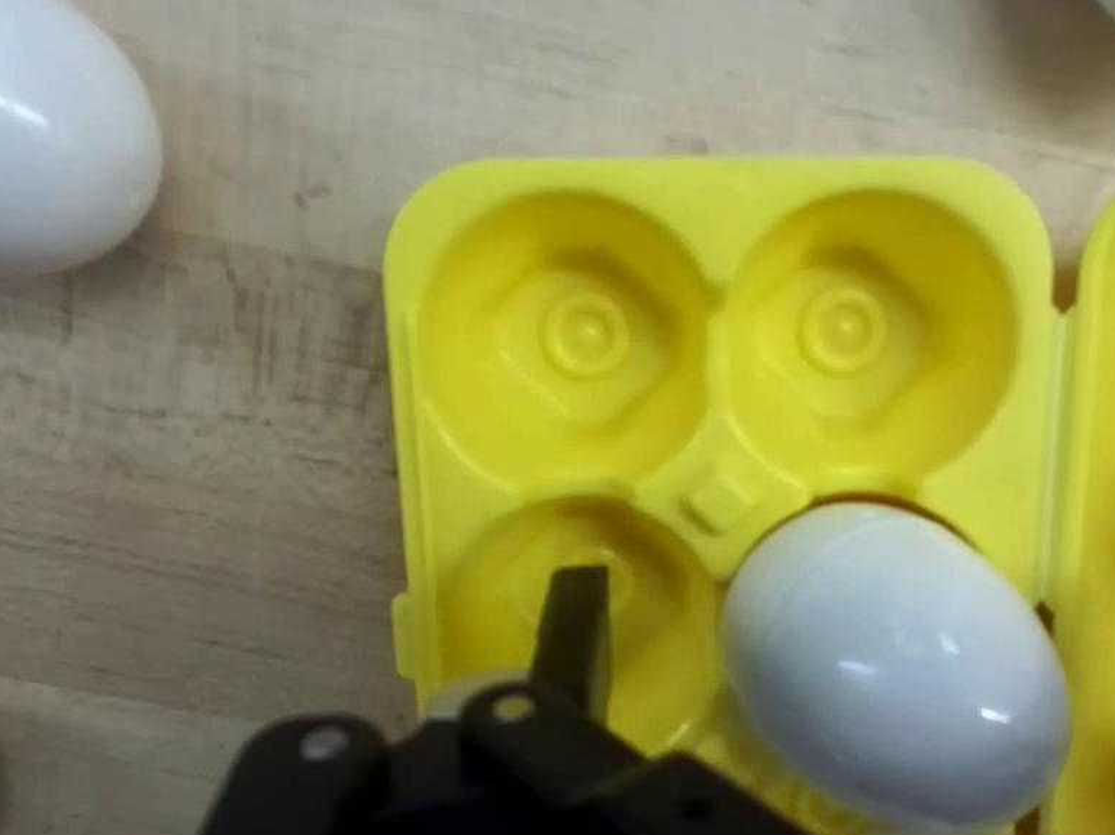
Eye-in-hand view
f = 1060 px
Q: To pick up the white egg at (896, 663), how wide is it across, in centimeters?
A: It's about 5.5 centimeters across.
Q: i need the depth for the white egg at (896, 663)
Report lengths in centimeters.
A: Depth: 15.1 centimeters.
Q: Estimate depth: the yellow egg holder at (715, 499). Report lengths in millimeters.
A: Estimated at 167 millimeters.
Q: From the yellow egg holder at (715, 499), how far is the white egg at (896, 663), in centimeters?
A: They're about 3.8 centimeters apart.
